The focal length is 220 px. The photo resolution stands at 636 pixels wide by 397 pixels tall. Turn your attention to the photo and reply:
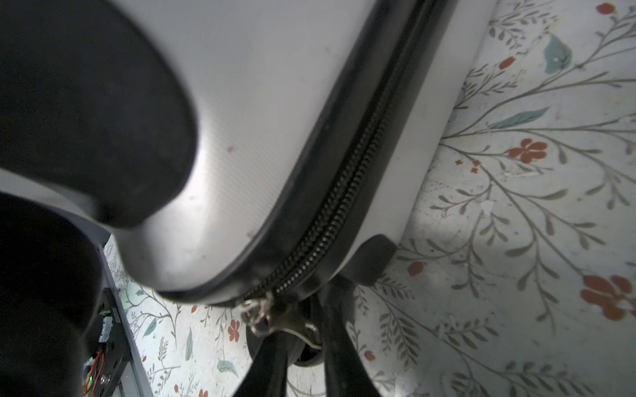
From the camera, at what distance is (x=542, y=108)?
0.137m

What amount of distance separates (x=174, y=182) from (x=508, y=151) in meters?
0.181

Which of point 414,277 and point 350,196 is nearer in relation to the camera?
point 350,196

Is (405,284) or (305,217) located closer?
(305,217)

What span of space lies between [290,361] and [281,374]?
7.9 centimetres

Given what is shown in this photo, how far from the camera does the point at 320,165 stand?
6.0 centimetres

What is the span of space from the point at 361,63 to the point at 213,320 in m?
0.265

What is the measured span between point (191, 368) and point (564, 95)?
0.366 m

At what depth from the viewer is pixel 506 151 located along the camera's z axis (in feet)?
0.459

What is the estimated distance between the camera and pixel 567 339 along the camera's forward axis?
0.101m

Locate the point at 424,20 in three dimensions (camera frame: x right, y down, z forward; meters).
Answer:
(0.040, -0.055, 0.076)

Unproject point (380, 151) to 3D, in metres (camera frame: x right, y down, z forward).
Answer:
(0.025, -0.013, 0.075)

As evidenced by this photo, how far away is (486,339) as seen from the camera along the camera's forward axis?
116 mm

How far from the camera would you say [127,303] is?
369mm

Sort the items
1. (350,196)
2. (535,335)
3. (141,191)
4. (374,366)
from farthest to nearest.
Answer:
1. (374,366)
2. (535,335)
3. (350,196)
4. (141,191)

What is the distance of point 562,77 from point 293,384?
261 millimetres

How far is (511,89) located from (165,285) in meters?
0.218

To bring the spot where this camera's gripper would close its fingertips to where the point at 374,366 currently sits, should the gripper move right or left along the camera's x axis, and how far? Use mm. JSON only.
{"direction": "right", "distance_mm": 44}

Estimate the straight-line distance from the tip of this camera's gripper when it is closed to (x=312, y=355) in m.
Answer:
0.073

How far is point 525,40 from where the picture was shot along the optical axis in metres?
0.157

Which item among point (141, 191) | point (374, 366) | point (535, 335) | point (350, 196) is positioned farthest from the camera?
point (374, 366)

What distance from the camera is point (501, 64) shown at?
16.1 centimetres

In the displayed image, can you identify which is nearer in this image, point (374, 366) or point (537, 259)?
point (537, 259)

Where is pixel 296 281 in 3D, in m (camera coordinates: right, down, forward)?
(-0.003, 0.027, 0.072)

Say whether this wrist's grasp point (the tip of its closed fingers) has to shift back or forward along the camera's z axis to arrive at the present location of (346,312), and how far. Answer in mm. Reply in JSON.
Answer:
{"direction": "forward", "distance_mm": 67}

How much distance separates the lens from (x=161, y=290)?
0.211ft

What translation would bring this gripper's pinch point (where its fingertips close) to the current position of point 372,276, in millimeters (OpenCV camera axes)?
(39, -6, 34)
